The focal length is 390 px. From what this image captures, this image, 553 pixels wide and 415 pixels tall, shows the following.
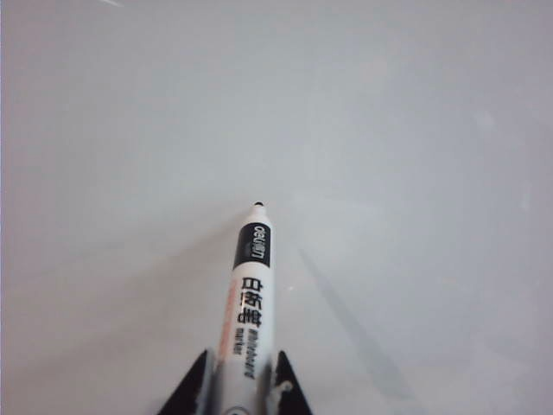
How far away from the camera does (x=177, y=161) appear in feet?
0.73

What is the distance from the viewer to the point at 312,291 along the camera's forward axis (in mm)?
206

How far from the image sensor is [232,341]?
0.11m

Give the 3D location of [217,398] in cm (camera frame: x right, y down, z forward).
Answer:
(-1.5, 4.5, 9.2)

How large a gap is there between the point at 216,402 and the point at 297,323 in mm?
122

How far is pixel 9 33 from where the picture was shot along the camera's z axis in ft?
0.80

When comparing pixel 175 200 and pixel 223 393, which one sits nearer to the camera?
pixel 223 393

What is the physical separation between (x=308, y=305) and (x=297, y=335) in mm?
18

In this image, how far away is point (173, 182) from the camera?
0.739 feet

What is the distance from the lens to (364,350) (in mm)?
200

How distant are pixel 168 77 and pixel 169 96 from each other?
1.0cm

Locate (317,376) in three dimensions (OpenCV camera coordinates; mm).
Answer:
(19, 91, 210)

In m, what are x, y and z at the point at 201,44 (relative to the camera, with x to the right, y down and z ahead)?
(-0.042, -0.085, 0.208)

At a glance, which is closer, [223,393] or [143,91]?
[223,393]

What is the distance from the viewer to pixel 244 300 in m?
0.12

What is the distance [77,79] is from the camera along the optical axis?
0.24 meters

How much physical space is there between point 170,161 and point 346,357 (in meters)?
0.14

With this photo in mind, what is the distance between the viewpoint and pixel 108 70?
230 mm

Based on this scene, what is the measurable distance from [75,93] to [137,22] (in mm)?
60

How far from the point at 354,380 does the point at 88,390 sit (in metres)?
0.17
